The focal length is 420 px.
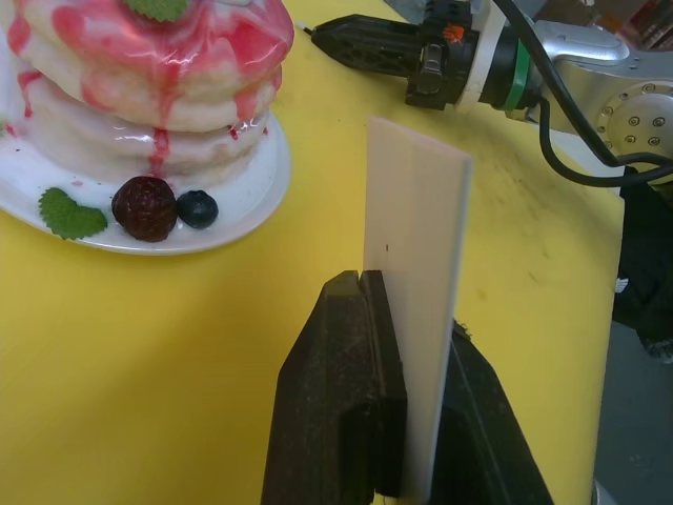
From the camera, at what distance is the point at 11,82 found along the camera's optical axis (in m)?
0.121

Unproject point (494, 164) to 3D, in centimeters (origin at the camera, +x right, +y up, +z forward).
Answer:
(11.4, 6.5, 30.3)

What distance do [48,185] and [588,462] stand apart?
0.235 meters

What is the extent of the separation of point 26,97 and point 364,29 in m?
0.208

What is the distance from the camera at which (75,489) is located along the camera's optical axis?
0.322ft

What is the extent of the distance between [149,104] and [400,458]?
109 mm

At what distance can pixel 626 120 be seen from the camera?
0.249 metres

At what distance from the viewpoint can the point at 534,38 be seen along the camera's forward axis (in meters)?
0.225

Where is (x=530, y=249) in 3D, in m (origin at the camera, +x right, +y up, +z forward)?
(0.120, 0.003, 0.260)

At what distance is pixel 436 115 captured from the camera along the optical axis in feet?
0.993

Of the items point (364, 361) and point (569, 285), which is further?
point (569, 285)

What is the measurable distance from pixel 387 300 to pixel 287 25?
0.375 feet

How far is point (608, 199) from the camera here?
1.235 ft

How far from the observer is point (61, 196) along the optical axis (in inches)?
4.78

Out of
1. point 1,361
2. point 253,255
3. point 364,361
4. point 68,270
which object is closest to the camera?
point 364,361

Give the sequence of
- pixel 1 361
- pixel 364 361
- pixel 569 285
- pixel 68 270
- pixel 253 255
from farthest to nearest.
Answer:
pixel 569 285
pixel 253 255
pixel 68 270
pixel 1 361
pixel 364 361

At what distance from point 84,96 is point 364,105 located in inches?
7.06

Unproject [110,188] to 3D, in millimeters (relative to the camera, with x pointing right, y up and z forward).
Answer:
(-71, 20, 128)

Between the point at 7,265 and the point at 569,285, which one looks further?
the point at 569,285

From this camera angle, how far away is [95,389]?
0.111m

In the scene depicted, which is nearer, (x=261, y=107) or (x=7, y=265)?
(x=7, y=265)

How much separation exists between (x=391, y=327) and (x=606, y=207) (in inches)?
14.69

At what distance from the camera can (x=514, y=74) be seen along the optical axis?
25.2 centimetres
